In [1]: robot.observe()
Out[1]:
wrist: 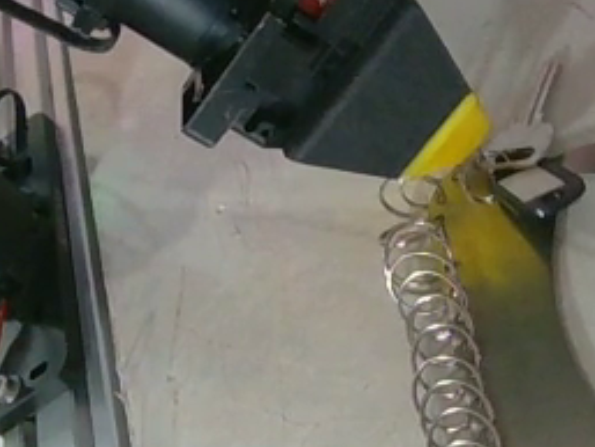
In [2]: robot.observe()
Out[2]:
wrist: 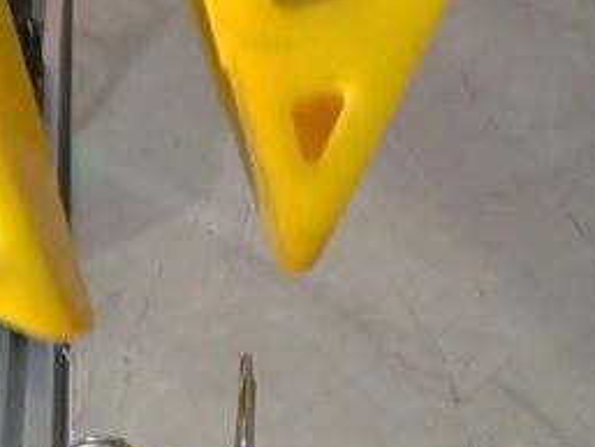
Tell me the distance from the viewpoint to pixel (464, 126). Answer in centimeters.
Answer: 46.8cm
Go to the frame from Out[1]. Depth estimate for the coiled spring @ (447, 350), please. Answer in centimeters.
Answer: 29.4cm
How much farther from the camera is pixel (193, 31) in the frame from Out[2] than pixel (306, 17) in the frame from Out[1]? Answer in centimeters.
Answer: 29.3cm
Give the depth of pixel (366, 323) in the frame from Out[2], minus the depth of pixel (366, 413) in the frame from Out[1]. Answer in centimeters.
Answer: 8.7cm
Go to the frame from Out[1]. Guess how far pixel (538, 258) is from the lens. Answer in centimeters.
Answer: 29.5cm
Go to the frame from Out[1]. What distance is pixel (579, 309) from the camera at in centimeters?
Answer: 27.7cm
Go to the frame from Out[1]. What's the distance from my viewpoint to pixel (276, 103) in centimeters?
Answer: 27.0cm
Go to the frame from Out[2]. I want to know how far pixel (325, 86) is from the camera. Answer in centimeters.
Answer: 7.5cm
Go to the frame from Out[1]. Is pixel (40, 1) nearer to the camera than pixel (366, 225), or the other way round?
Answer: pixel (366, 225)
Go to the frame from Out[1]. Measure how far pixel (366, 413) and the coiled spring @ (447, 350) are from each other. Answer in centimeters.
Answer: 3.3cm
